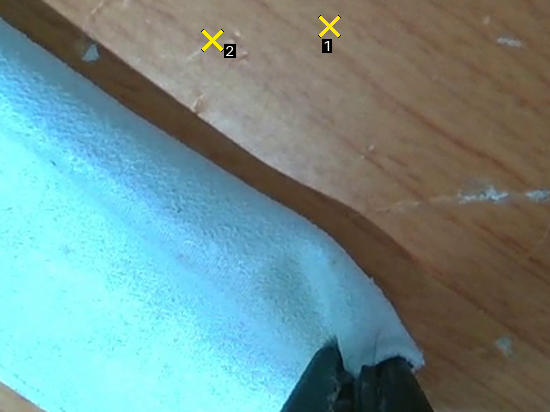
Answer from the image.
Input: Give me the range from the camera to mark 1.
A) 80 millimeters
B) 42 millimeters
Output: A
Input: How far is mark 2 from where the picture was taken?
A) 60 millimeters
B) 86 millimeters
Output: B
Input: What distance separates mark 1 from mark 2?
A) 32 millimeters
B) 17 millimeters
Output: B
